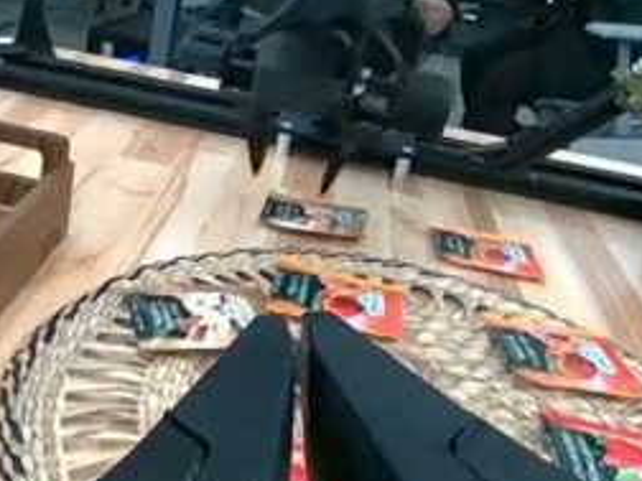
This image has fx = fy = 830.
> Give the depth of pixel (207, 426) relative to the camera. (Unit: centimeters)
7.5cm.
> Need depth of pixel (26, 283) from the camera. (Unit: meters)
0.486m.
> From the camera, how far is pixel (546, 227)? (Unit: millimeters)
788mm.
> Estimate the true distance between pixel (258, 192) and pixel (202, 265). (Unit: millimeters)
217mm.
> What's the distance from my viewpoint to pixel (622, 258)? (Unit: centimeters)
75.9cm.
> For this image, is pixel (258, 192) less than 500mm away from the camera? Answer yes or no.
No.
